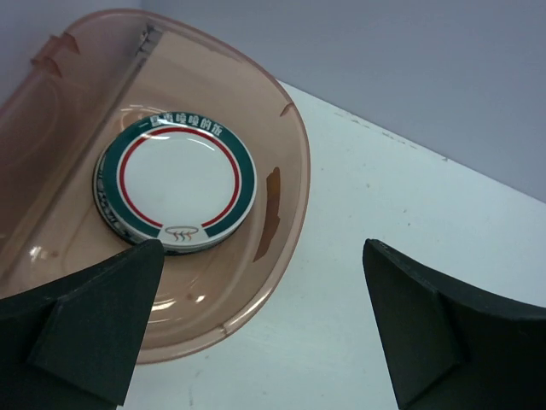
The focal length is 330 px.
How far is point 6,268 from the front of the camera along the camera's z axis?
39.9 centimetres

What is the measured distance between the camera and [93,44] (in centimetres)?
39.9

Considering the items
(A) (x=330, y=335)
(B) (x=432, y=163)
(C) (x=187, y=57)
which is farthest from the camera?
(B) (x=432, y=163)

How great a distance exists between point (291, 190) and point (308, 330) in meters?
0.224

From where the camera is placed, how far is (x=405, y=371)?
0.340 ft

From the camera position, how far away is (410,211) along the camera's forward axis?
2.147 ft

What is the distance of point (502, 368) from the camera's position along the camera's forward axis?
0.061 metres

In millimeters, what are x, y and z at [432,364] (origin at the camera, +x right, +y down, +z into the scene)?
(41, 40, 86)

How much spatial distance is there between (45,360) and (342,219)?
54.6cm

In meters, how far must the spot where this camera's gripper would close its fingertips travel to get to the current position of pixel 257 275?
0.233

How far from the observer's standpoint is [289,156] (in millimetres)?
431

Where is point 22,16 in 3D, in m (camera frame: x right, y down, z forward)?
(-0.264, -0.201, 0.345)

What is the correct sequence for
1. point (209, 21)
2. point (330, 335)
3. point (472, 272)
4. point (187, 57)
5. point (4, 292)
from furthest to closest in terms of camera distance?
point (472, 272), point (209, 21), point (330, 335), point (187, 57), point (4, 292)

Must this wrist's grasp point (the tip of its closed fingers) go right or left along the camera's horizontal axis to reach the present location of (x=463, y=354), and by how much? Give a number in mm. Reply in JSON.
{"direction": "right", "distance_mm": 47}

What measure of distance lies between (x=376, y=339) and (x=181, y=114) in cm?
46.0

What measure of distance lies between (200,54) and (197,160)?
0.145m

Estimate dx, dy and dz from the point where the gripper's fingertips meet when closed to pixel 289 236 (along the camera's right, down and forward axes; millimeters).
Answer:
(21, 13, 217)

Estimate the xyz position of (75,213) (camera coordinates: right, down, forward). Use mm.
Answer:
(-271, 6, 449)

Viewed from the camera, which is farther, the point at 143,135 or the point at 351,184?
the point at 351,184

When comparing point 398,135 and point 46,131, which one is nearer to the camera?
point 46,131

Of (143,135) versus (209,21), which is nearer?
(143,135)

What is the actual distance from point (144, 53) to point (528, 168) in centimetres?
78.1

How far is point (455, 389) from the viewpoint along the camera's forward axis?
3.03 inches

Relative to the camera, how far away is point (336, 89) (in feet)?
2.095

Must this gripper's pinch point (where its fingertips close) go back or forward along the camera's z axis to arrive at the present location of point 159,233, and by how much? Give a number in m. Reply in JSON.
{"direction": "forward", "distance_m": 0.278}

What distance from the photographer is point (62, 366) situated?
81 millimetres

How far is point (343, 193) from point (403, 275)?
0.521 metres
